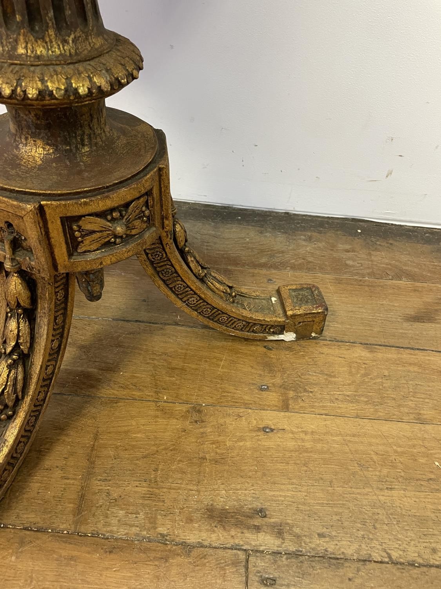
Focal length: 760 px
In reality, the curved table leg at <229, 298> is 6.8 cm wide.
Of the leaf and bead carving at <202, 266> and the carved rosette medallion at <111, 226>, nearest the camera position is the carved rosette medallion.
The estimate for the length of the carved rosette medallion at <111, 226> is 9.3 cm.
The 3D distance between the leaf and bead carving at <202, 266> and the curved table leg at <229, 298> comes to 6.8 cm.
